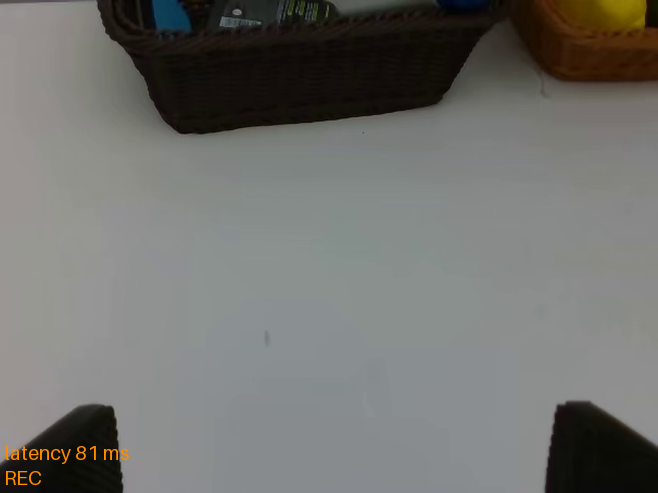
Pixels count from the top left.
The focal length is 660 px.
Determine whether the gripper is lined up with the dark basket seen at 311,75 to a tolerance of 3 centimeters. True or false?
true
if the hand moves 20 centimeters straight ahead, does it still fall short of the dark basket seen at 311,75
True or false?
true
